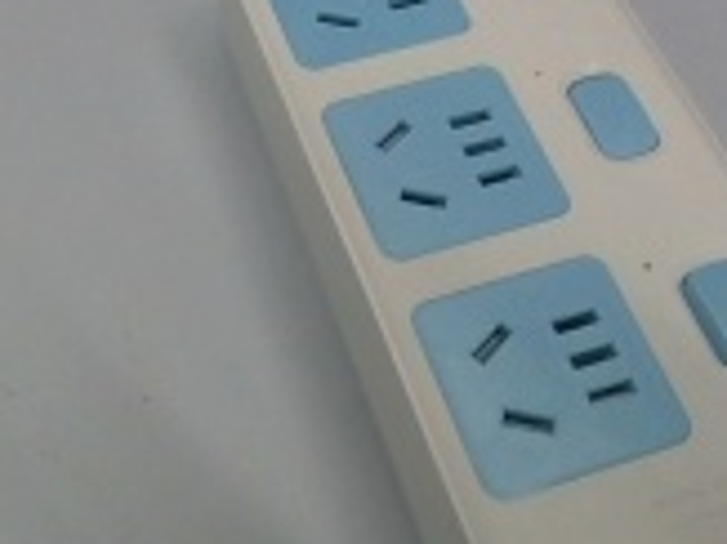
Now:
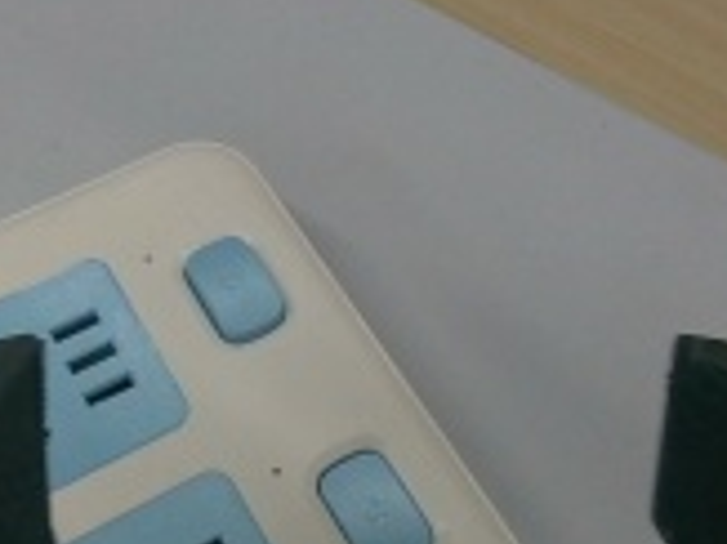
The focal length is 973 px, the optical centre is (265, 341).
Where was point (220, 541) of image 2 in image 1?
[487, 113]
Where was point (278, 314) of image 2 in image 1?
out of view
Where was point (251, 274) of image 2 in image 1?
out of view
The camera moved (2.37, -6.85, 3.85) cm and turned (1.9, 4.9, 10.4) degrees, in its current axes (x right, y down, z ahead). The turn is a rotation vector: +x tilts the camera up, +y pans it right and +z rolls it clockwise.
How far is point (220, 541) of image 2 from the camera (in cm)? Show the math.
Same point in image 1: (487, 113)
Lens distortion: small
Without the rotation = (487, 113) rotated by (-1.9, -4.9, -10.4) degrees = (359, 122)
Disparity in y = 122 - 541 = -419 px
Pixels from centre = 122 - 341 = -219 px
Depth = (focal length × move down - pixels from centre × move ahead) / disparity = (973 × (-6.85) - (-219) × 3.85) / (-419) = (-6665.05 - (-843.15)) / (-419) = -5821.9 / (-419) = 13.9 cm
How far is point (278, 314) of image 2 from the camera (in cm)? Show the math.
Same point in image 1: out of view, so can't triangulate
Depth ≈ 15.3 cm
